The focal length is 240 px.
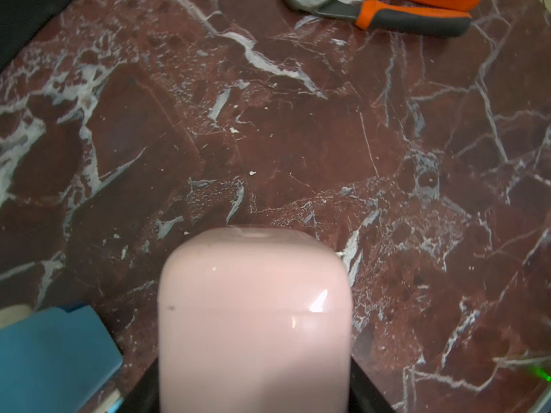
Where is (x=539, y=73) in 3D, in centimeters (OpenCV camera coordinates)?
(27.7, -13.2, 29.0)

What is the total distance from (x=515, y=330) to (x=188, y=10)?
40.9 centimetres

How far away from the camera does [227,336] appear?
0.200ft

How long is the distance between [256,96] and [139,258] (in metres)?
0.17

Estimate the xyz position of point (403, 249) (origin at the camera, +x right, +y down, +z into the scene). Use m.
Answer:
(0.113, 0.036, 0.233)

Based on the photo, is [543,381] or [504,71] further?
[504,71]

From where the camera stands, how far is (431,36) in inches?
10.77

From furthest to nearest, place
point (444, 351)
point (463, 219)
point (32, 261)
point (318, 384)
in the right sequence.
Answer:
1. point (463, 219)
2. point (444, 351)
3. point (32, 261)
4. point (318, 384)

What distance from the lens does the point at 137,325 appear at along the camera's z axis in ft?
0.60

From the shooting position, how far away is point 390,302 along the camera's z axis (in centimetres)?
22.3

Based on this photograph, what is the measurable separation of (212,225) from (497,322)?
26.6 cm

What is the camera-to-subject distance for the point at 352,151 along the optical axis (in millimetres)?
238

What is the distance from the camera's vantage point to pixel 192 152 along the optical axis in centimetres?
21.1

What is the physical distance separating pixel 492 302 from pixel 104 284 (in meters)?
0.34

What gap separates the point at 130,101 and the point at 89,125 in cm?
4.0

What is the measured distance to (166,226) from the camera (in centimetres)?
19.8

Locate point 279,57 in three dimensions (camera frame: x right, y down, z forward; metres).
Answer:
(0.002, -0.135, 0.239)

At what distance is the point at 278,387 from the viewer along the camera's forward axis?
0.205ft

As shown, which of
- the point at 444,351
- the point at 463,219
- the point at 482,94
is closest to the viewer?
the point at 444,351

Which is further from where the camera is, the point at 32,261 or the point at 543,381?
the point at 543,381

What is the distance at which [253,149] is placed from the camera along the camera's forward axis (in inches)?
8.72

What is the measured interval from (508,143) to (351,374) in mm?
304

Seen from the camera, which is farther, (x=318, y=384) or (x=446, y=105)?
(x=446, y=105)
